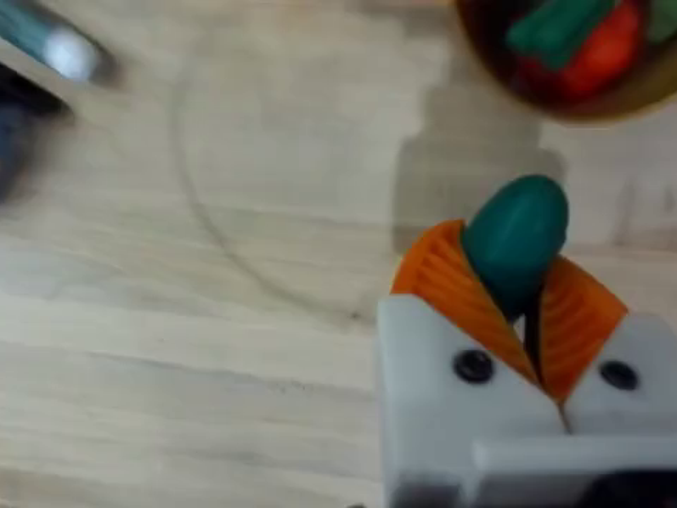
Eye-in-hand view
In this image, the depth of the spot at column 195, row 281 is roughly 40.9 centimeters.
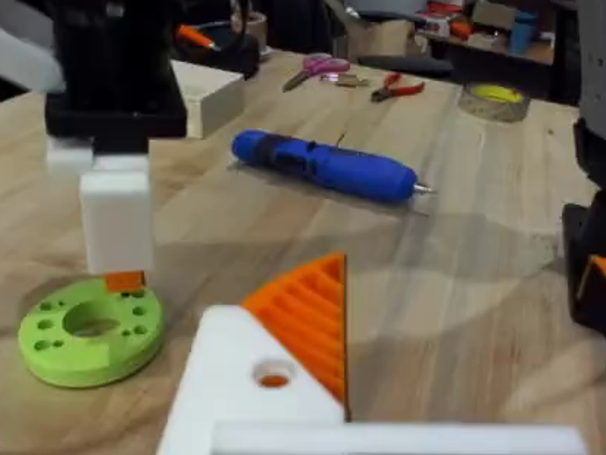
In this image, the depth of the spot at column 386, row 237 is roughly 50.6 centimeters.
